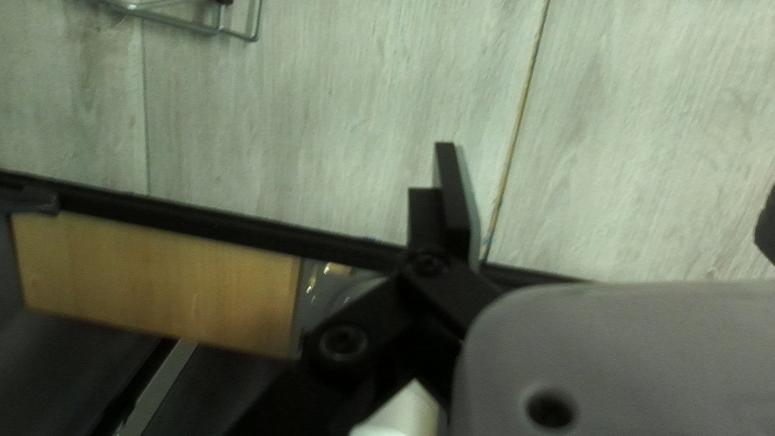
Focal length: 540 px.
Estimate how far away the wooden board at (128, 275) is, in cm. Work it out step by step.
Actual span ≈ 28.5 cm
Edge pixels: (17, 254), (293, 308)
Span in pixels = √((293 − 17)² + (308 − 254)²) = 281 px
Depth = focal length × actual span / span in pixels = 540 × 28.5 / 281 = 54.8 cm
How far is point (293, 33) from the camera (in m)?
0.41
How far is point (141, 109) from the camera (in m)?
0.46
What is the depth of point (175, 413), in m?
0.69
